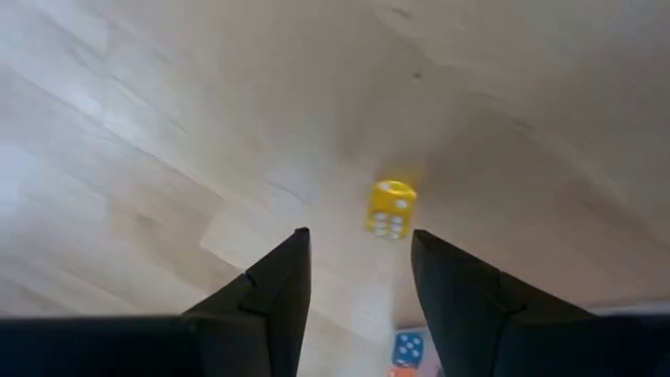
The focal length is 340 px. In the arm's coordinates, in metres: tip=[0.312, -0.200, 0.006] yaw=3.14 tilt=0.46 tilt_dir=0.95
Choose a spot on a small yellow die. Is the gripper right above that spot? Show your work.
Small yellow die: at (391, 209)
Where the gripper would land: (373, 219)
Error right in the picture ≈ 0.005 m
Error up in the picture ≈ 0.005 m
Picture right, in the arm's axes = (cos(yaw), sin(yaw)) = (cos(3.14), sin(3.14)) = (-1.000, 0.002)
Picture up, in the arm's axes = (-sin(yaw), cos(yaw)) = (-0.002, -1.000)
Move = error right * picture right + error up * picture up = 0.005 * (-1.000, 0.002) + 0.005 * (-0.002, -1.000) = (-0.005, -0.005) m
New position = tip + move = (0.312, -0.200) + (-0.005, -0.005) = (0.307, -0.205) m
Distance to move = sqrt((-0.005)^2 + (-0.005)^2) = 0.007 m
Lined up (within 0.02 m)? 0.007 < 0.02, so yes
